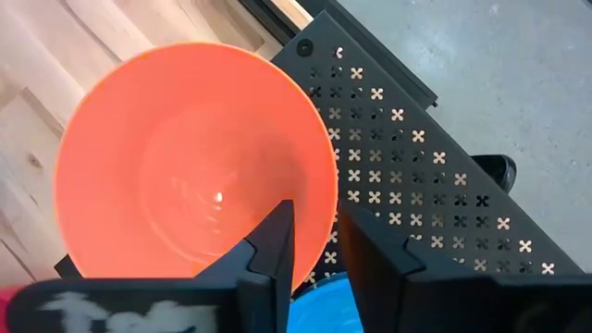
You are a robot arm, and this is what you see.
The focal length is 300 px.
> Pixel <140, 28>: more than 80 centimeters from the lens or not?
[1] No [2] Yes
1
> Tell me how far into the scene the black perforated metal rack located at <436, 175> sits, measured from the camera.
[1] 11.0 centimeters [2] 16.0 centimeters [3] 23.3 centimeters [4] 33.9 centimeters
2
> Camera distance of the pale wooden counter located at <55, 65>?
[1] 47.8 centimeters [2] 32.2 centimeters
2
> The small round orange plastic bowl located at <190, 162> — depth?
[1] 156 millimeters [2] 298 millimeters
1
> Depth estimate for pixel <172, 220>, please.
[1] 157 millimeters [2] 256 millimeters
1
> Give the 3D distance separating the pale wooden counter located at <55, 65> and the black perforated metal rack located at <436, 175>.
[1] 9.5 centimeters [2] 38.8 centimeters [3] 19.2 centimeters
2
